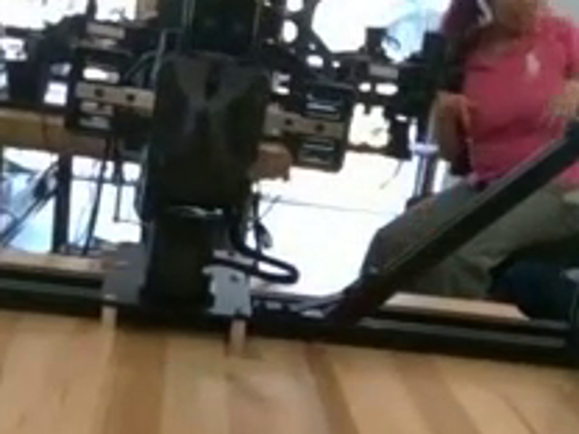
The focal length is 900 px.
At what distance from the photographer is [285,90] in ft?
2.071

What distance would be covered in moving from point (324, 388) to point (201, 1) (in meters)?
0.290

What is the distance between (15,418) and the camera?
21.29 inches

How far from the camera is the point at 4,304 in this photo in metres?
0.744

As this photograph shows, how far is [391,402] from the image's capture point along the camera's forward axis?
665 mm

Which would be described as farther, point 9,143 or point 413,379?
point 9,143

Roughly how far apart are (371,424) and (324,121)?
211mm

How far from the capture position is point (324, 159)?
0.610 meters

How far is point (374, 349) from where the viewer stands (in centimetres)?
78.7

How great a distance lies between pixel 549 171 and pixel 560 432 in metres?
0.225

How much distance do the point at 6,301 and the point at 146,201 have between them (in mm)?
147

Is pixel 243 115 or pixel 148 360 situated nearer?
pixel 243 115

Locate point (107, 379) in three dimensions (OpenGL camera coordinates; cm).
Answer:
(-13.0, -11.5, -62.4)

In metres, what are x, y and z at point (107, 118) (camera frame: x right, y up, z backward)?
(-0.129, 0.068, -0.636)

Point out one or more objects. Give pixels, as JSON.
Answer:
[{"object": "seated person", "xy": [513, 51]}]

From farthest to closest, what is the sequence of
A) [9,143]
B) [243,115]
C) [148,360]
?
[9,143] > [148,360] > [243,115]

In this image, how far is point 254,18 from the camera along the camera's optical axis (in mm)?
608

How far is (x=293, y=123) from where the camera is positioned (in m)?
0.638
